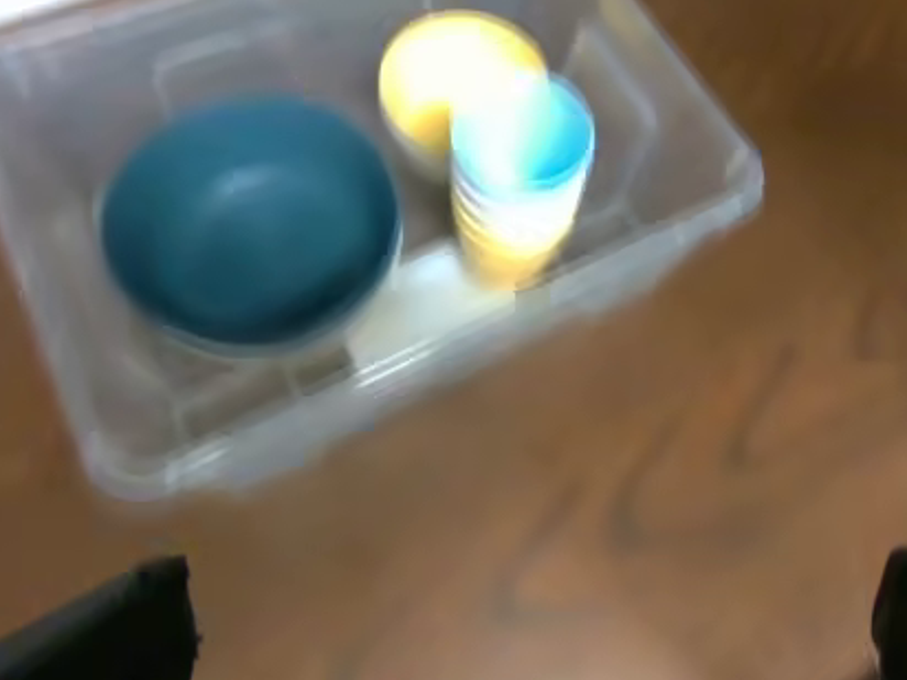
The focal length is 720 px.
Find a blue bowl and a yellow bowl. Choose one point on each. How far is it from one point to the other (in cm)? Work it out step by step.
Blue bowl: at (247, 210), depth ~ 47.0 cm
Yellow bowl: at (454, 56), depth ~ 51.4 cm
Difference in the image plane ~ 17.8 cm
Depth difference = 51.4 - 47.0 = 4.4 cm
Distance = sqrt(difference in the image plane**2 + depth difference**2) = sqrt(17.8**2 + 4.4**2) = 18.3 cm
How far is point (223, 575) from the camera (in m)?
0.43
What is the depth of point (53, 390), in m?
0.46
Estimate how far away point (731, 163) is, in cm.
43.1
